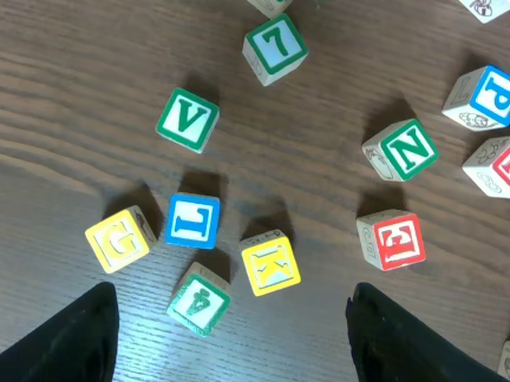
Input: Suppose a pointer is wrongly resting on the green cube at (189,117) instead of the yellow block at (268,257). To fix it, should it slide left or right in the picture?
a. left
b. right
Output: b
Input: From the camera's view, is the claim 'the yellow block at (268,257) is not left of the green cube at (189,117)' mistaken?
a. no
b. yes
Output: a
